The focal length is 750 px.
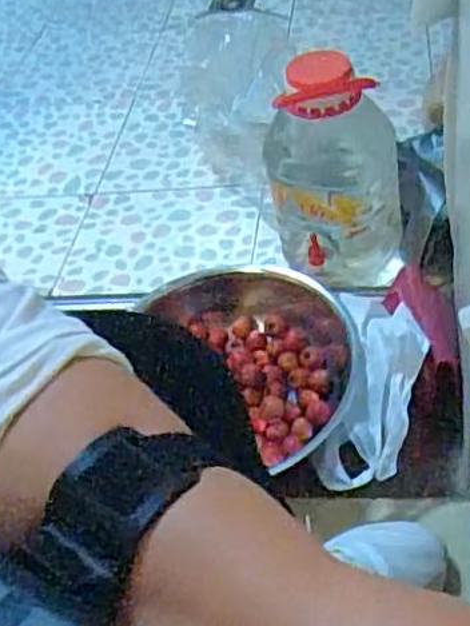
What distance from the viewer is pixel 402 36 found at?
1387 mm

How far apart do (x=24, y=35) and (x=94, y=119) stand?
32.0 centimetres

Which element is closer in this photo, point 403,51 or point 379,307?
point 379,307

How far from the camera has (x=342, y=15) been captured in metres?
1.474

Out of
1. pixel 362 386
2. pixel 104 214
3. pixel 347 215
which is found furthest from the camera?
pixel 104 214

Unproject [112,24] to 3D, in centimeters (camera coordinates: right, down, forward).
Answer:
(-23.4, -55.9, 144.4)

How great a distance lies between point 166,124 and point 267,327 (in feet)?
1.803

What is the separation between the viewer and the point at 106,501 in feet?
0.809

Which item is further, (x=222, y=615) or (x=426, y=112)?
(x=426, y=112)

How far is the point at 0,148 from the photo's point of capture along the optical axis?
4.262 ft

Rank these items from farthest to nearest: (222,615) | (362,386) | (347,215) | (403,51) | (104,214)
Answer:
(403,51) → (104,214) → (347,215) → (362,386) → (222,615)

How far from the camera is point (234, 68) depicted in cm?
117.7

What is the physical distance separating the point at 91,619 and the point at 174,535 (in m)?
0.034

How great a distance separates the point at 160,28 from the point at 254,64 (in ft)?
1.157

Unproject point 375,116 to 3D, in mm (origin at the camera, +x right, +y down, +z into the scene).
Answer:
(176, -246, 909)

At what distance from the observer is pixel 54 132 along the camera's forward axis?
4.312ft

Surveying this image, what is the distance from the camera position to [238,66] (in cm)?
117.4

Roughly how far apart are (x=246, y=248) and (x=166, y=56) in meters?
0.544

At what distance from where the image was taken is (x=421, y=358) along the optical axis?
2.463ft

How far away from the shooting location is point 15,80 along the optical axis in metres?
1.424

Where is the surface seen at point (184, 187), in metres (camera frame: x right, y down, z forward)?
(-0.077, -0.200, 1.187)

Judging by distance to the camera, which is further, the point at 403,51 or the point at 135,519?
the point at 403,51

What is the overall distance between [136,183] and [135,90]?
0.854 feet
